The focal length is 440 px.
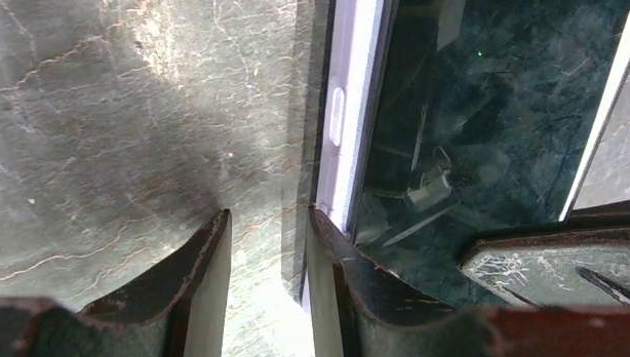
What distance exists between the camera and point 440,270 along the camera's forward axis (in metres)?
0.176

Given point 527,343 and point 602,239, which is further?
point 602,239

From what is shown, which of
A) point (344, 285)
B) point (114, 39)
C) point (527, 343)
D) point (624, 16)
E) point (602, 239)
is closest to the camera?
point (527, 343)

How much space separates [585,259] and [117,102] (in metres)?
0.156

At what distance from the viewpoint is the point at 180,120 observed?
126 millimetres

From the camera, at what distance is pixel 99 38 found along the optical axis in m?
0.104

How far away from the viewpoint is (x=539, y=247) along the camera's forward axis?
158 mm

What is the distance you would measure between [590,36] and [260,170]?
0.107 meters

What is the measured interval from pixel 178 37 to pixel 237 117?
3.1cm

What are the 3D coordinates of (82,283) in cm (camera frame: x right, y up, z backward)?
(-7.1, -3.2, -13.0)

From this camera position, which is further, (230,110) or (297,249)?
(297,249)

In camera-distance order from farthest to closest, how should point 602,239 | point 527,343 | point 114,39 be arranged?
point 602,239 > point 114,39 > point 527,343

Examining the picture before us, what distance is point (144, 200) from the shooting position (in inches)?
5.12

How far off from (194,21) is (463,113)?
88 mm

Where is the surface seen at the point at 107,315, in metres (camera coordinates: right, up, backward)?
(-0.032, -0.021, -0.065)

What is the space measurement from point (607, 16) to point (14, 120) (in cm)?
16.2

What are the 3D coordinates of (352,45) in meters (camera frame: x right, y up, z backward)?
(0.011, 0.040, -0.134)

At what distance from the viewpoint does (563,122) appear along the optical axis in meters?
0.146

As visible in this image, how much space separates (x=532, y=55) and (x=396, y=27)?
41mm

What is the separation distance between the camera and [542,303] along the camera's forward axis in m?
0.167

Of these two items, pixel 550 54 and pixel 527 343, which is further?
pixel 550 54

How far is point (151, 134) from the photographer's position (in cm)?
12.3

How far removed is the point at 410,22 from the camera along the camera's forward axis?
0.436 ft
